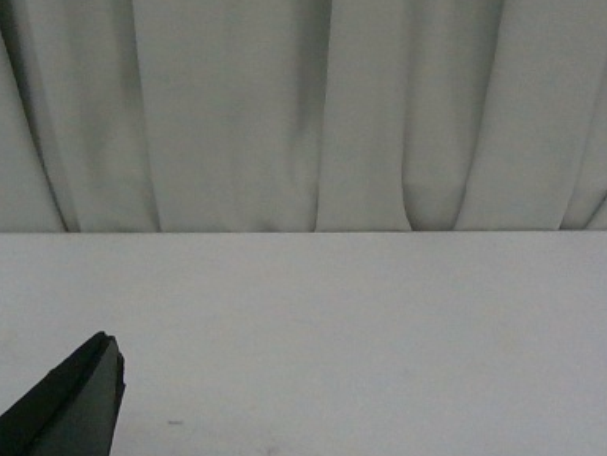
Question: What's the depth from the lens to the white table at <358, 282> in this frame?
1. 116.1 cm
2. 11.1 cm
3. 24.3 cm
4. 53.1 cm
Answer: 4

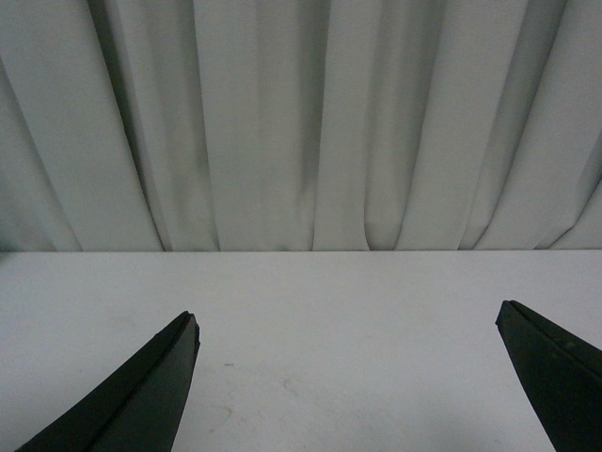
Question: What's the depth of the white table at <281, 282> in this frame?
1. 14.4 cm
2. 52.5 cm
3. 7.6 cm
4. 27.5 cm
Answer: 2

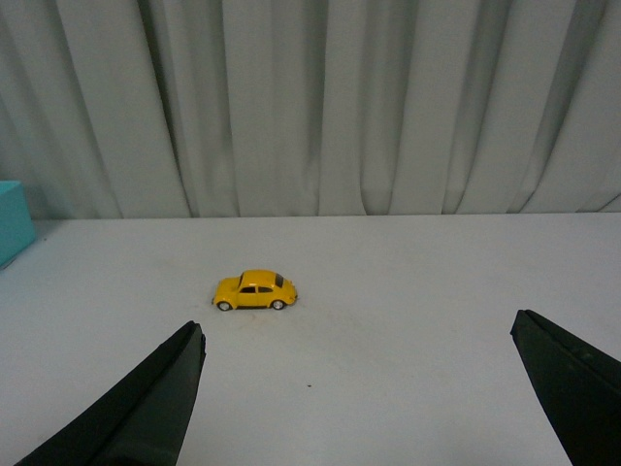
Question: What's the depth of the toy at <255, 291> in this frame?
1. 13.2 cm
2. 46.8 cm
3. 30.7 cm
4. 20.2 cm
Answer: 2

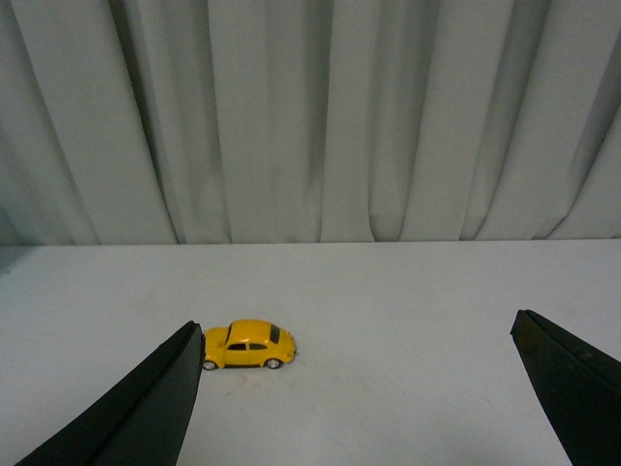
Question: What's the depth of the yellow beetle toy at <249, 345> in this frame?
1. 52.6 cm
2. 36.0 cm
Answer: 2

